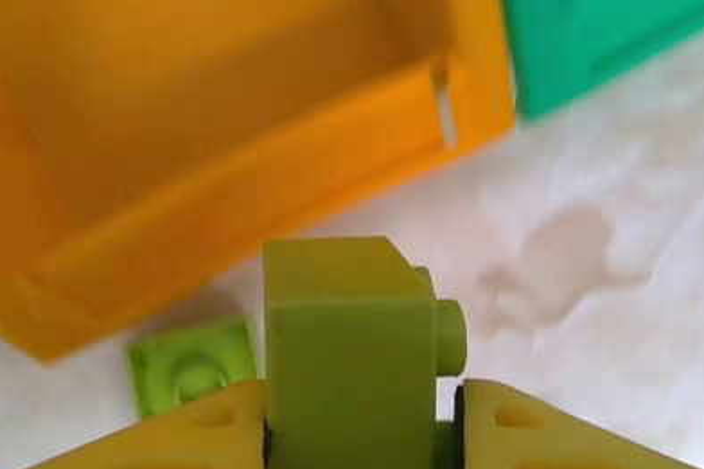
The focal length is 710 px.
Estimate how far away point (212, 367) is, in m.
0.178
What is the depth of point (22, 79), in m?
0.188
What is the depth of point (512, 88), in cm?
15.6
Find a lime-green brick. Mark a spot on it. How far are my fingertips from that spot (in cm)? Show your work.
Where the fingertips would meet: pixel (365, 420), depth ≈ 9.4 cm
Lime-green brick: pixel (351, 392), depth ≈ 7.8 cm
Forward = object depth − fingertip depth = 7.8 − 9.4 = -1.6 cm
Right of the fingertips ≈ -0.2 cm
Down from the fingertips ≈ -0.9 cm
Total distance = √(forward² + right² + down²) = √((-1.6)² + (-0.2)² + (-0.9)²) = 1.8 cm
